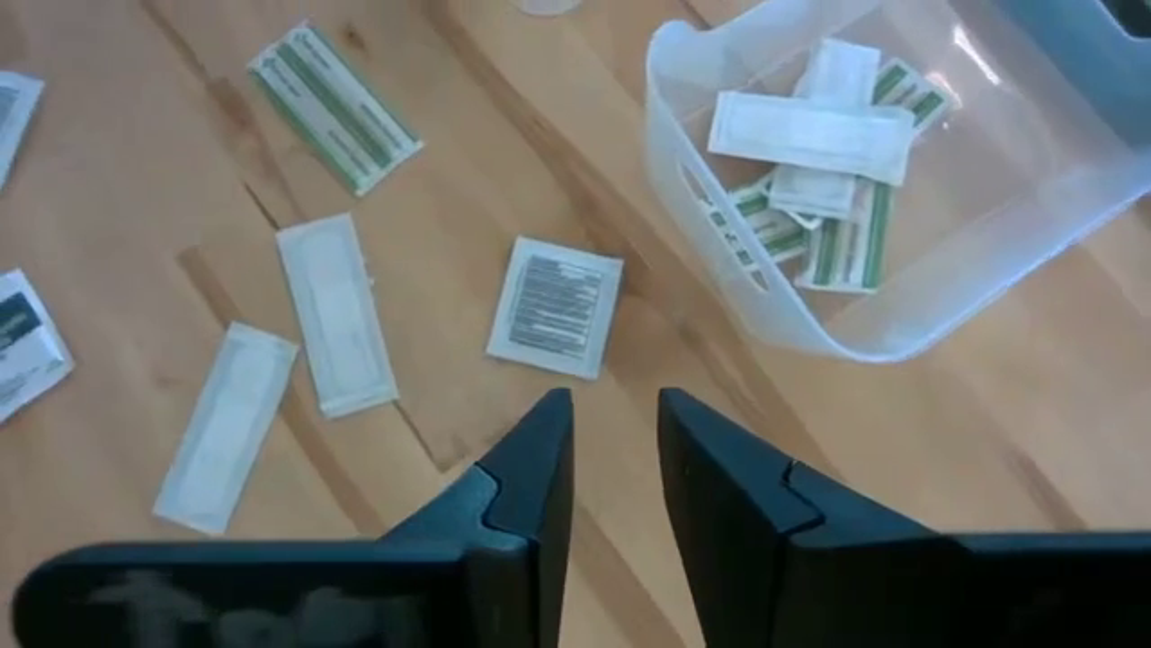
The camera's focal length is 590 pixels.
Query: Okay, and how long is the white strip at (321, 254) in centimeters? Answer in a sentence.
Result: It's about 9.0 cm long.
Query: How wide is the white strip at (321, 254) from the gripper's point of view in centimeters? Answer in a sentence.
Result: My estimate is 3.4 cm.
